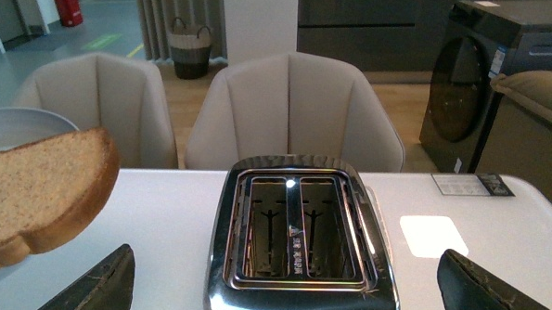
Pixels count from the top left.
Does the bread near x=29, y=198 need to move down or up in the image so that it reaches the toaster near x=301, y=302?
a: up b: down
b

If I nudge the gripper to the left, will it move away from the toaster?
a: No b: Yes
b

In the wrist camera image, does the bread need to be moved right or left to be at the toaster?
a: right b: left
a

